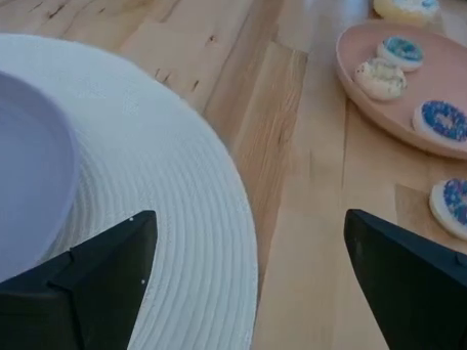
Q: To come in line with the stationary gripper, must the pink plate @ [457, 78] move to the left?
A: Yes.
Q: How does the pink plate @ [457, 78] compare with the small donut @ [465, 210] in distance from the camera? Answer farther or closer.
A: farther
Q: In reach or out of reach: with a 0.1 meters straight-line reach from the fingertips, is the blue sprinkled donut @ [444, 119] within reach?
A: No.
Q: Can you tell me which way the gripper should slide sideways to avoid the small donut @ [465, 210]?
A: left
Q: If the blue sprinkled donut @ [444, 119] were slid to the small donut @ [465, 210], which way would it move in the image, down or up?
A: down
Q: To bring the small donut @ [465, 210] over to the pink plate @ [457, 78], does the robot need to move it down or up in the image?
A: up
